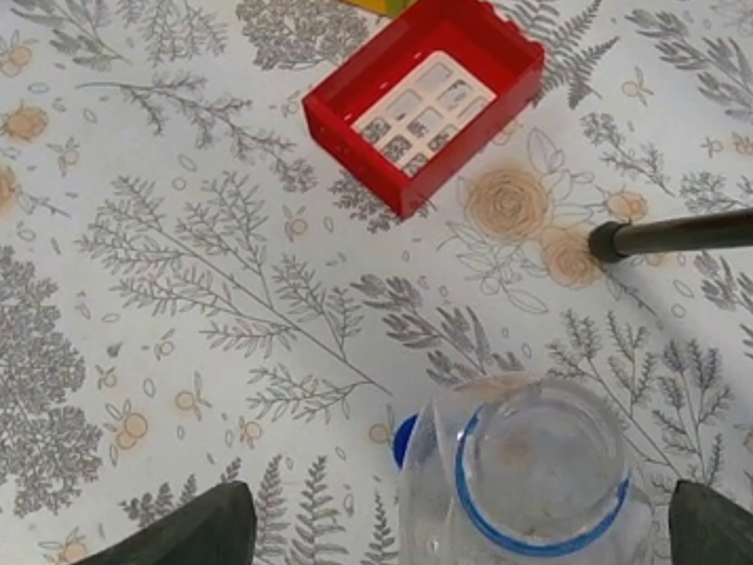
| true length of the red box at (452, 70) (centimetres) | 10 |
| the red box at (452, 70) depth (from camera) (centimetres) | 41 |
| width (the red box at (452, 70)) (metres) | 0.07 |
